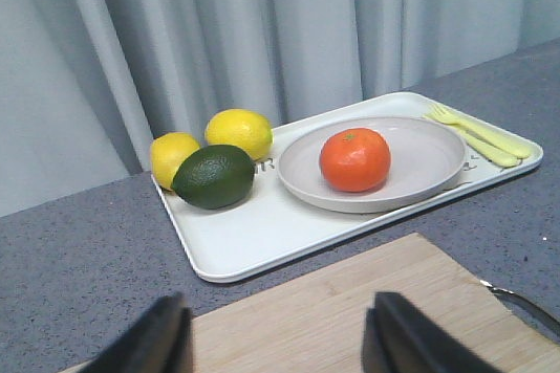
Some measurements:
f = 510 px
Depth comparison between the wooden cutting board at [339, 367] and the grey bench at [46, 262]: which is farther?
grey bench

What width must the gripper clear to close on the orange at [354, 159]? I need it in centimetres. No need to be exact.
7

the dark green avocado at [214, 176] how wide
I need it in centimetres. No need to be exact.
8

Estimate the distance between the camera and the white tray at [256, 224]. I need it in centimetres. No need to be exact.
51

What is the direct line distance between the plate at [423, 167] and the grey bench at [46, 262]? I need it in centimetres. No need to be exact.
40

